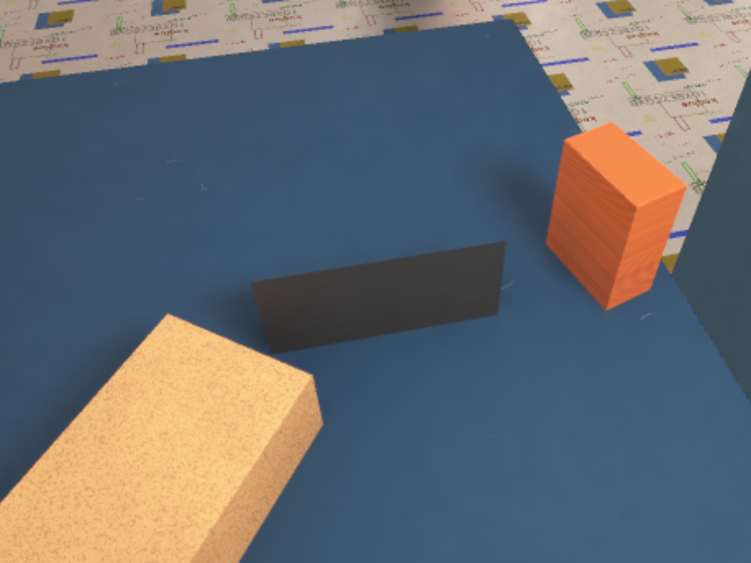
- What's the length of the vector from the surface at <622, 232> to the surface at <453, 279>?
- 102mm
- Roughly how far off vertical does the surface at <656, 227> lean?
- 0 deg
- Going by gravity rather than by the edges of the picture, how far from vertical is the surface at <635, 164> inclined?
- 90 deg
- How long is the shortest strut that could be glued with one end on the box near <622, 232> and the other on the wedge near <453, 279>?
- 50mm
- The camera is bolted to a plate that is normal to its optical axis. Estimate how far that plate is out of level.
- 39 deg
